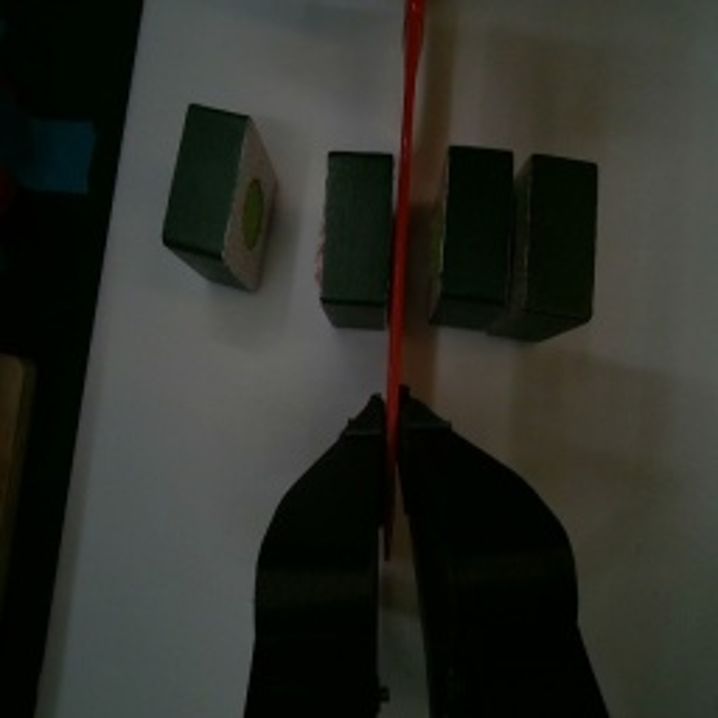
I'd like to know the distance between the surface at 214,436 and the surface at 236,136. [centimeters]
7.8cm
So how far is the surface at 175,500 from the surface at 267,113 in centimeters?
11.1cm
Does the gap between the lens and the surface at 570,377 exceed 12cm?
yes
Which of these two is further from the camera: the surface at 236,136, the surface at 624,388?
the surface at 624,388
